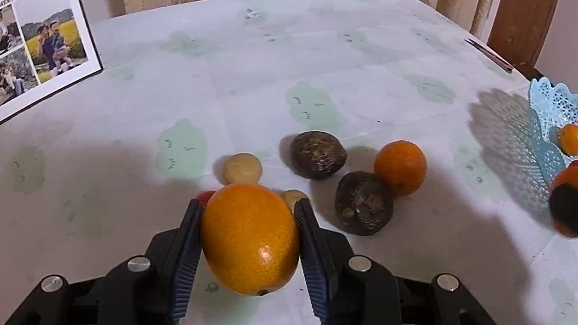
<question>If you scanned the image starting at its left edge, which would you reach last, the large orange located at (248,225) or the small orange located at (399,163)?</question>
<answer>The small orange</answer>
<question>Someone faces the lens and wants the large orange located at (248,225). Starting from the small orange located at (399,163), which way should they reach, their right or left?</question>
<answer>Right</answer>
